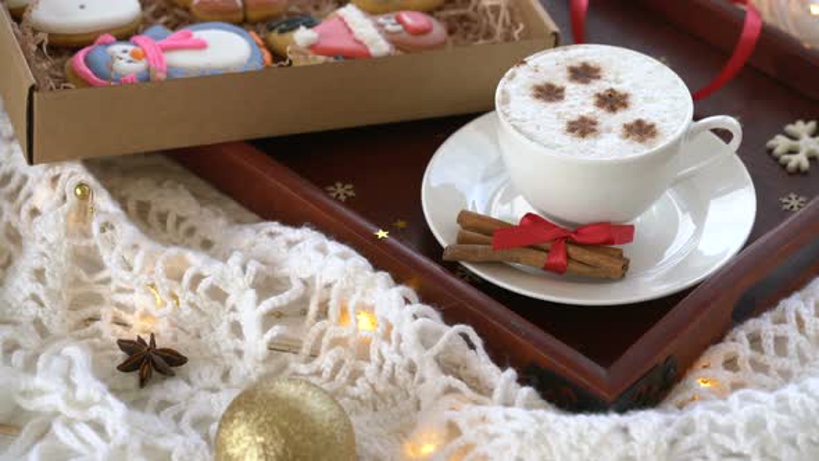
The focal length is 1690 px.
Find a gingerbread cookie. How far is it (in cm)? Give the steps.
Pixel: (167, 56)
Endpoints: (67, 67), (257, 45)
Size in pixels = sqrt((257 - 67)^2 + (67 - 45)^2) = 191 px
Actual size ≈ 9.5 cm
Depth = focal length * actual size / size in pixels = 1690 * 9.5 / 191 = 84.1 cm
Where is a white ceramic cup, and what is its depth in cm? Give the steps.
Pixel: (598, 174)
Endpoints: (512, 179), (735, 152)
Size in pixels = sqrt((735 - 512)^2 + (179 - 152)^2) = 225 px
Actual size ≈ 9.9 cm
Depth = focal length * actual size / size in pixels = 1690 * 9.9 / 225 = 74.4 cm
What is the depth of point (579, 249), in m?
0.755
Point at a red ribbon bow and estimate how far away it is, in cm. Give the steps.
Pixel: (558, 238)
Endpoints: (492, 239), (633, 236)
Size in pixels = sqrt((633 - 492)^2 + (239 - 236)^2) = 141 px
Actual size ≈ 6.3 cm
Depth = focal length * actual size / size in pixels = 1690 * 6.3 / 141 = 75.5 cm
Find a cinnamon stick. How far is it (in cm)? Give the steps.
Pixel: (524, 260)
Endpoints: (444, 249), (623, 274)
Size in pixels = sqrt((623 - 444)^2 + (274 - 249)^2) = 181 px
Actual size ≈ 8.1 cm
Depth = focal length * actual size / size in pixels = 1690 * 8.1 / 181 = 75.6 cm
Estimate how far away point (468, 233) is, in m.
0.763
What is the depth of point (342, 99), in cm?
82.0
